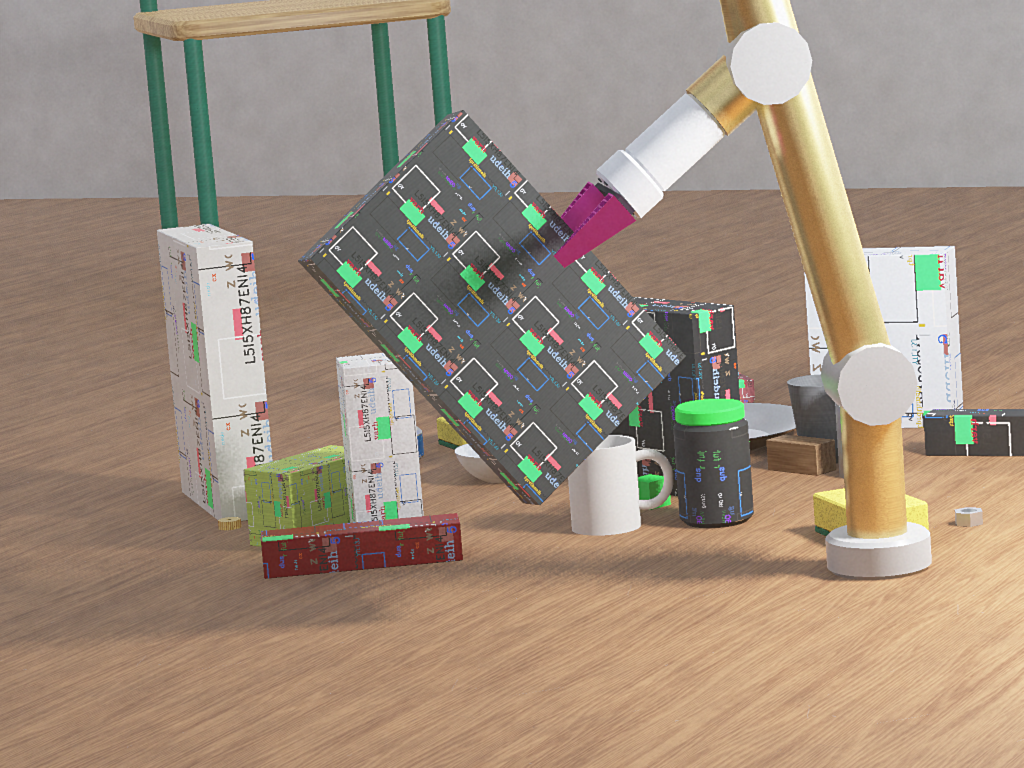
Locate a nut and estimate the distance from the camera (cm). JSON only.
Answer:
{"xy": [968, 517], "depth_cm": 309.3}

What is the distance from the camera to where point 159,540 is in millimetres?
3320

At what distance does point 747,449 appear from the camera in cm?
317.9

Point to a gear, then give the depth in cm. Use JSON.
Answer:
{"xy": [229, 523], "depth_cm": 334.1}

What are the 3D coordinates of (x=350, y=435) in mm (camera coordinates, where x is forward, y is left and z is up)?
(3171, 162, -52)

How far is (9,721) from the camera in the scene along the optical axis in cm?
266.2

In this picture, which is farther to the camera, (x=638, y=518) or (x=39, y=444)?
(x=39, y=444)

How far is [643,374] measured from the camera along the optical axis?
2894mm

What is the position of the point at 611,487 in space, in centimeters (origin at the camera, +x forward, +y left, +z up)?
(317.5, -10.0, -10.4)

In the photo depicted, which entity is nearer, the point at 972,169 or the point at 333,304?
the point at 333,304

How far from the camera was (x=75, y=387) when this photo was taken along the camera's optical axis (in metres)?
4.326

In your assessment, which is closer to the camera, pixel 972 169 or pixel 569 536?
pixel 569 536

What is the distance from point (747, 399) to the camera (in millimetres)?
3757

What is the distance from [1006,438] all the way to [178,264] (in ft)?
3.002

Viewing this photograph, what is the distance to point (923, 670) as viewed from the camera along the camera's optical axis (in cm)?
260.1

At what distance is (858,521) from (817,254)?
255 millimetres

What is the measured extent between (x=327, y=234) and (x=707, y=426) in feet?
1.675

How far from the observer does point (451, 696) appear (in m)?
2.633

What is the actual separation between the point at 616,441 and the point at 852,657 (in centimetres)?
62.4
